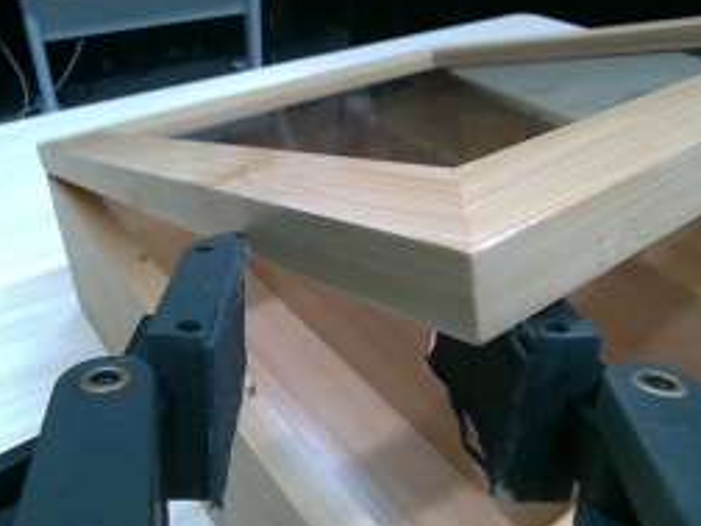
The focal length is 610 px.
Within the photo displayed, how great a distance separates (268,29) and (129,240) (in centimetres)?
213.9

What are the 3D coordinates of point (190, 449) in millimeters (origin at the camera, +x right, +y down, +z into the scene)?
(-21, 24, 77)

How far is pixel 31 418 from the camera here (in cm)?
23.1

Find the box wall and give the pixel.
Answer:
(315,477)

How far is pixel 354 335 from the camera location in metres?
0.266

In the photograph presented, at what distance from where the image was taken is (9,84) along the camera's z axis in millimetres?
1840

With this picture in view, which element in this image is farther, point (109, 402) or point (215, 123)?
point (215, 123)

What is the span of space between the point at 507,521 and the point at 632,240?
14.8cm

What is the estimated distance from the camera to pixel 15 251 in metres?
0.317

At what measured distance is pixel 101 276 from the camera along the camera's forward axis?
0.736 ft

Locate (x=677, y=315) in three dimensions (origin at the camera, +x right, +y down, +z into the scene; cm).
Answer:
(13.4, 2.2, 26.3)

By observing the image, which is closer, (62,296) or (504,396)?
(504,396)

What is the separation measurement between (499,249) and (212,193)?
0.074 metres

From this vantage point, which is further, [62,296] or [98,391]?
[62,296]

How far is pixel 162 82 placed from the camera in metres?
2.209

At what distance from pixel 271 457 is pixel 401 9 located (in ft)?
5.570

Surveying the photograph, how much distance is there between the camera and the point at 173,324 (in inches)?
2.98

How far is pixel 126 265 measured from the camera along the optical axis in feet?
0.663
